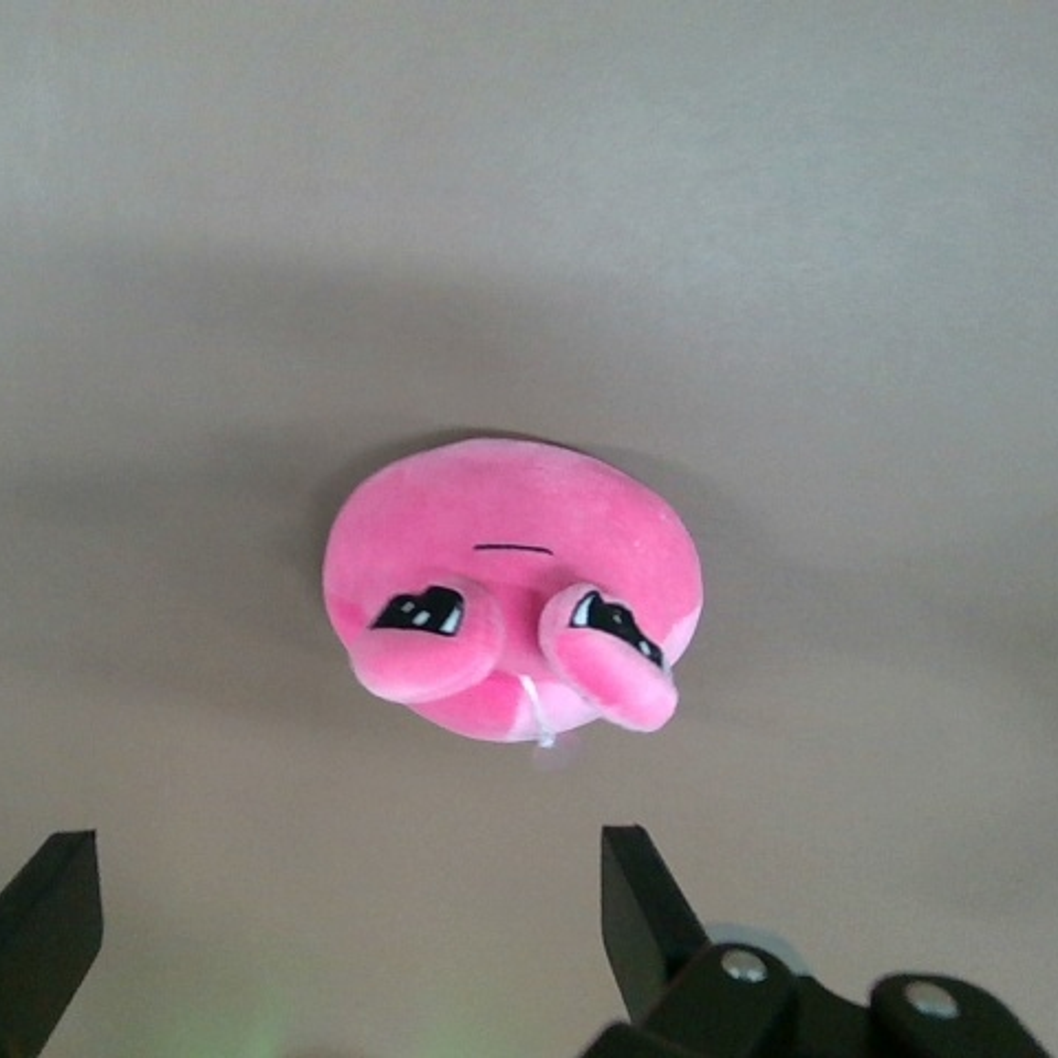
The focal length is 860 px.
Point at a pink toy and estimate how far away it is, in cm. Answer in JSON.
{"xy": [512, 585], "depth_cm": 36.4}
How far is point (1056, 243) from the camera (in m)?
0.406
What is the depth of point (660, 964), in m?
0.115
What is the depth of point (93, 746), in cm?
61.0
